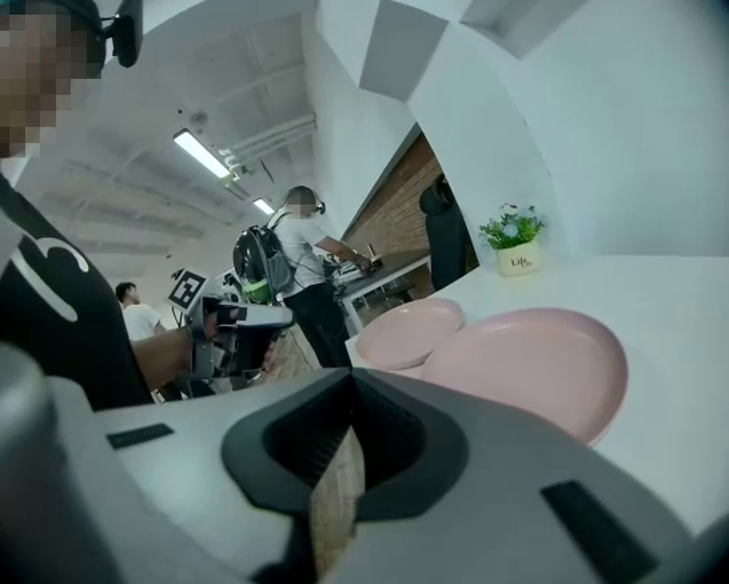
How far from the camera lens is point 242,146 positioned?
6.225ft

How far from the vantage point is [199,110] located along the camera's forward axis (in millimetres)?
1288

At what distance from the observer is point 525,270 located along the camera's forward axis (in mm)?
444

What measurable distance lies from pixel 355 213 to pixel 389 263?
121.3 cm

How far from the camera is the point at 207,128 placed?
163.8cm

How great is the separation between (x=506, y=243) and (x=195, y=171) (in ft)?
13.501

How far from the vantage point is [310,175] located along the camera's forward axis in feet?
13.128

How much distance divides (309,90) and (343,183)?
124.1 cm

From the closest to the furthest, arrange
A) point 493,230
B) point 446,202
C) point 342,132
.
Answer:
point 493,230 < point 446,202 < point 342,132

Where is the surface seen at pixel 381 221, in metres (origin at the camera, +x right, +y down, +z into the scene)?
(0.197, -0.815, 2.247)

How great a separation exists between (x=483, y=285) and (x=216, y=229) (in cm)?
597.1

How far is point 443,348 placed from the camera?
1.038 feet

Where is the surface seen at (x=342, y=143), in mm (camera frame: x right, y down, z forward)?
(-212, -1464, 1699)

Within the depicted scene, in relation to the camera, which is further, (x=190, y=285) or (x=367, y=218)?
(x=367, y=218)

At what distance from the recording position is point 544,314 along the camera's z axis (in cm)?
25.6

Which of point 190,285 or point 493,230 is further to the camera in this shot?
point 493,230

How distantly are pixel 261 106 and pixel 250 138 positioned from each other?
0.435 meters

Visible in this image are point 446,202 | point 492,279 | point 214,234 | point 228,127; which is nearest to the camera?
point 492,279

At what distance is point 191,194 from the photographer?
2.866 meters

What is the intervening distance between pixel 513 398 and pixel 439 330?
0.723 feet

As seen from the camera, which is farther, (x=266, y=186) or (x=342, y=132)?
(x=266, y=186)

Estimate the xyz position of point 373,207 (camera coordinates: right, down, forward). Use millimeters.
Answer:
(107, -987, 2256)

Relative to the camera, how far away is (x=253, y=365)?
0.277 metres
